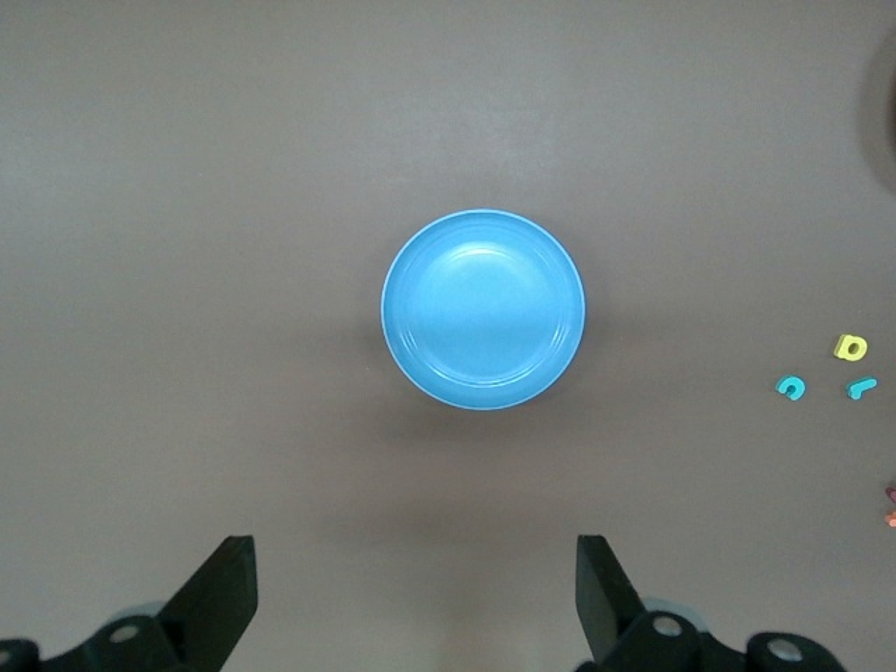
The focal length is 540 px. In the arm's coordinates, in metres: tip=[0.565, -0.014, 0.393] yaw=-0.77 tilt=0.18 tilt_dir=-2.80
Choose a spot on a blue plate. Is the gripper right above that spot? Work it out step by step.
Blue plate: at (483, 297)
Where the gripper would land: (473, 306)
Error right in the picture ~ 0.011 m
Error up in the picture ~ 0.009 m
Picture right, in the arm's axes = (cos(yaw), sin(yaw)) = (cos(-0.77), sin(-0.77)) = (0.718, -0.696)
Picture up, in the arm's axes = (-sin(yaw), cos(yaw)) = (0.696, 0.718)
Move = error right * picture right + error up * picture up = 0.011 * (0.718, -0.696) + 0.009 * (0.696, 0.718) = (0.014, -0.001) m
Target = tip + move = (0.565, -0.014) + (0.014, -0.001) = (0.579, -0.015) m
Distance to move = sqrt(0.014**2 + (-0.001)**2) = 0.014 m
Lined up (within 0.02 m)? 0.014 < 0.02, so yes
